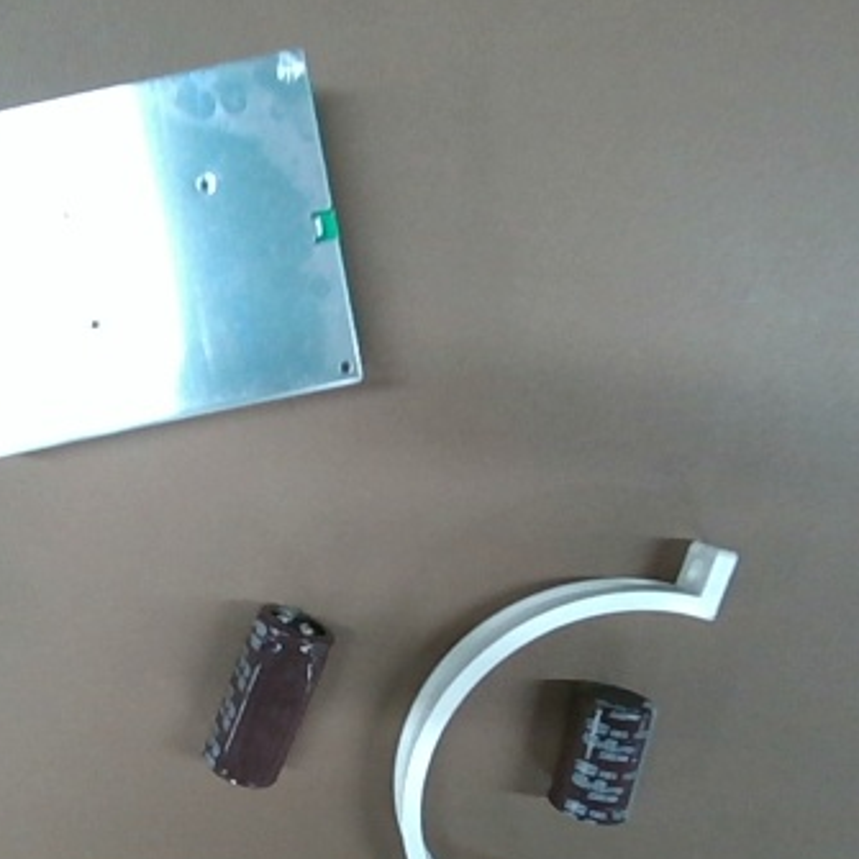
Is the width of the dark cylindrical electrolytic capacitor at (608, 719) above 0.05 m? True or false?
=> false
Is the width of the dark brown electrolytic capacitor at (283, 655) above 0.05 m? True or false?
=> false
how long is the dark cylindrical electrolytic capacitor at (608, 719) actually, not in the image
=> about 0.049 m
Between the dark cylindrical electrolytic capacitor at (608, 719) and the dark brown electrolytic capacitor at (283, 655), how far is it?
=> about 0.120 m
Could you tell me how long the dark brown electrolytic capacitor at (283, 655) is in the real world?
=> about 0.066 m
